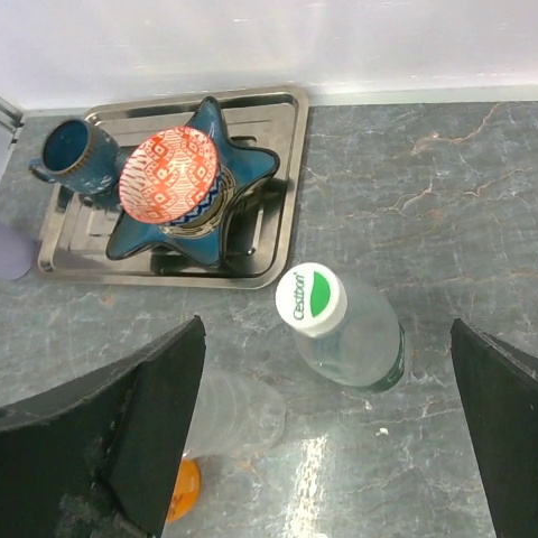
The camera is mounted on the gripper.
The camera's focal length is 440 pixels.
<question>Making a two-panel strip of the orange cap located at (186,490) and the white-and-green cap located at (311,299) arranged as they are in the photo, which panel goes on the left, the white-and-green cap located at (311,299) or the orange cap located at (186,490)?</question>
<answer>the orange cap</answer>
<question>To bring the orange cap located at (186,490) toward the white-and-green cap located at (311,299), should the gripper drag it rightward in the image?</question>
<answer>yes</answer>
<question>If you set aside whichever of the white-and-green cap located at (311,299) and the orange cap located at (186,490) is farther from the camera, is the orange cap located at (186,490) what remains?</question>
<answer>no</answer>
<question>To crop the white-and-green cap located at (311,299) out of the photo while keeping the orange cap located at (186,490), which edge should you trim from: top or bottom?</question>
<answer>top</answer>
